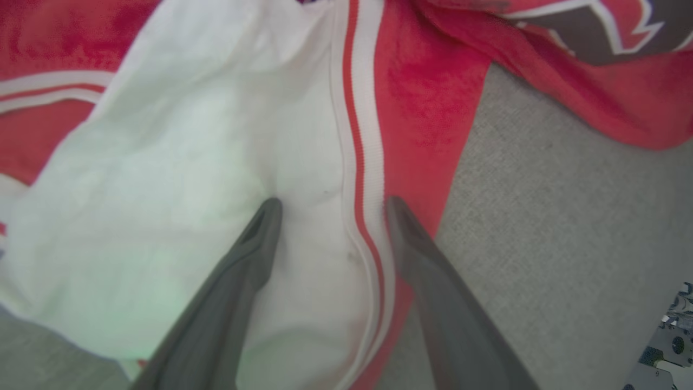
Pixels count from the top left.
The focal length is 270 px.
Query: i need the depth for the spot at pixel (x=546, y=292)
Result: 11.2 cm
Query: Tell me the distance between the camera and the spot at pixel (x=527, y=280).
Result: 11.0 cm
Query: Estimate the camera's range to the spot at pixel (x=202, y=335).
Result: 5.8 cm
Query: Which of the spot at pixel (x=599, y=369) and the spot at pixel (x=212, y=348) is the camera farther from?
Result: the spot at pixel (x=599, y=369)
Query: Who is nearer to the camera, the spot at pixel (x=433, y=269) or the spot at pixel (x=556, y=189)?
Result: the spot at pixel (x=433, y=269)
Query: how far the spot at pixel (x=599, y=369) from the spot at pixel (x=433, y=269)
Result: 12.1 cm
